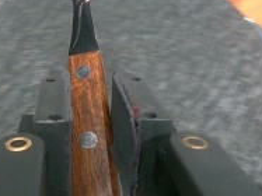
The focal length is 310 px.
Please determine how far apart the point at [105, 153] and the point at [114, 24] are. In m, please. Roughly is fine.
About 0.11 metres
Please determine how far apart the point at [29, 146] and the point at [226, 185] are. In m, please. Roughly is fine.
About 0.05 metres
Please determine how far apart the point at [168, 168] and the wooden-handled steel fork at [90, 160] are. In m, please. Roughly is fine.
About 0.03 metres
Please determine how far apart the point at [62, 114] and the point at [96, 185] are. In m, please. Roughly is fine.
About 0.03 metres
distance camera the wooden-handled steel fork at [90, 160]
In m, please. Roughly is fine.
About 0.10 metres
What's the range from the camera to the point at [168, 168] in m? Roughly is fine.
About 0.08 metres
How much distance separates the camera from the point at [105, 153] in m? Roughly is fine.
About 0.10 metres
